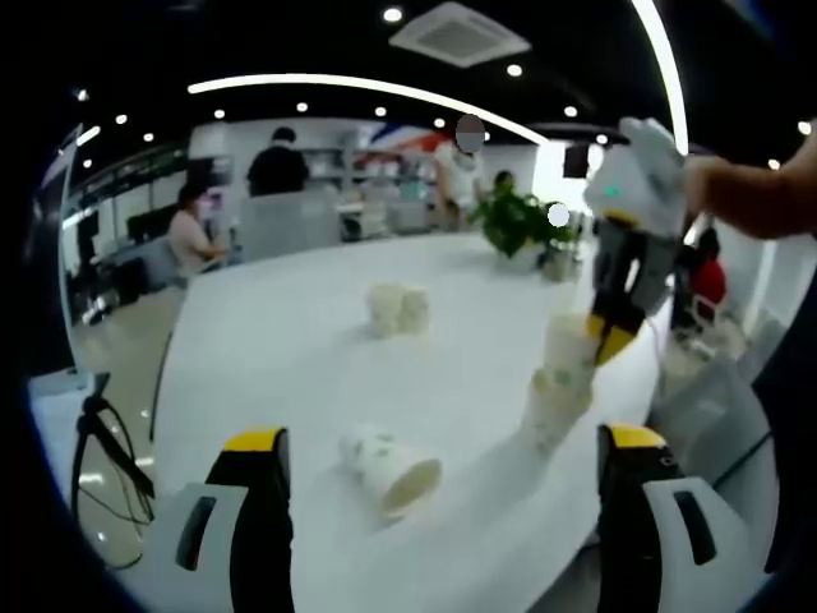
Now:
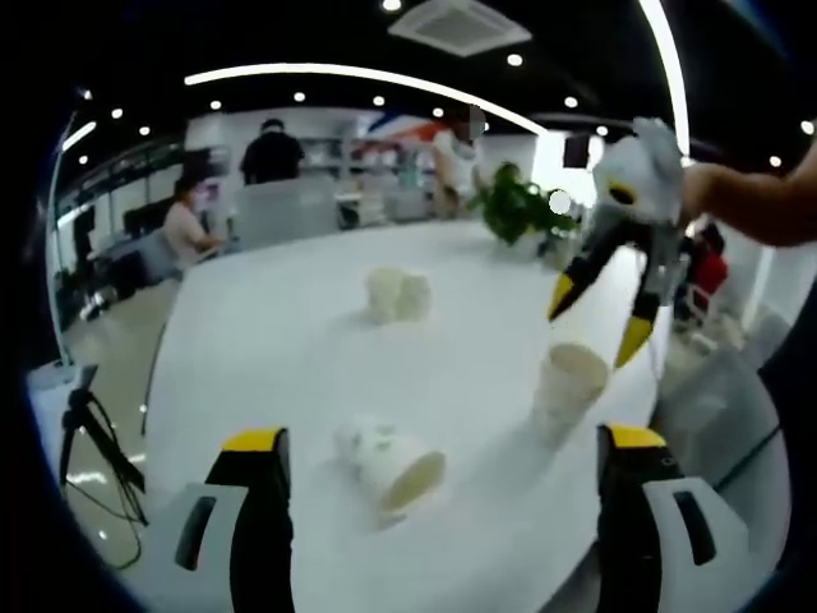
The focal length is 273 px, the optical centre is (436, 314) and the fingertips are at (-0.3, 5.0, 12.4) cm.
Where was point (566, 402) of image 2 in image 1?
[556, 415]
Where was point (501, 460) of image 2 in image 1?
[494, 468]
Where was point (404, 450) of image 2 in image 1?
[401, 457]
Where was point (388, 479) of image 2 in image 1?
[386, 484]
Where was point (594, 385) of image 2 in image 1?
[584, 396]
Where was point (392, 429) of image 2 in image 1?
[391, 438]
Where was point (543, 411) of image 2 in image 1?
[532, 425]
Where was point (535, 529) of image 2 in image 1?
[526, 533]
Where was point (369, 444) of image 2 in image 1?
[369, 451]
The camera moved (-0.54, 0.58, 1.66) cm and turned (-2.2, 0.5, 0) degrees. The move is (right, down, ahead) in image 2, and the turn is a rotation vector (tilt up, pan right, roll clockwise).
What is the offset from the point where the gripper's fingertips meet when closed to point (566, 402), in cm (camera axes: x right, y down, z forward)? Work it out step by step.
Same point in image 1: (556, 415)
Lens distortion: too large to triangulate
Depth: about 22.1 cm
Right of the camera: about 11.9 cm
Down from the camera: about 8.1 cm
From the fingertips = (right, down, depth) - fingertips = (11.9, 8.1, 22.1) - (-0.3, 5.0, 12.4) = (12.2, 3.1, 9.7) cm
Would the fingertips close on that exact spot? no
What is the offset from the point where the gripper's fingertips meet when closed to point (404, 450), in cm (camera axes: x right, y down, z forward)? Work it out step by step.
Same point in image 1: (401, 457)
Lens distortion: small
Corrected for the turn = (401, 457) rotated by (2.2, -0.5, 0) degrees = (399, 444)
Parallax in y = 444 - 450 = -6 px, too small to triangulate
Depth: about 19.4 cm
Right of the camera: about -2.5 cm
Down from the camera: about 10.6 cm
From the fingertips = (right, down, depth) - fingertips = (-2.5, 10.6, 19.4) - (-0.3, 5.0, 12.4) = (-2.2, 5.6, 7.0) cm
Would the fingertips close on that exact spot? no
